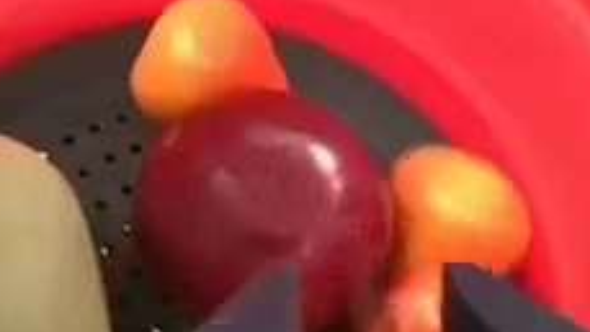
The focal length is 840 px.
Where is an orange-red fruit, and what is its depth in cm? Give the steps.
Location: (209, 60)
Edges: (132, 70), (266, 33)
Size in pixels = sqrt((266 - 132)**2 + (70 - 33)**2) = 139 px
Physical size ~ 2.9 cm
Depth = focal length * physical size / size in pixels = 840 * 2.9 / 139 = 17.5 cm
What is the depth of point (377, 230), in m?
0.15
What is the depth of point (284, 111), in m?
0.15
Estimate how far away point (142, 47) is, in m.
0.19
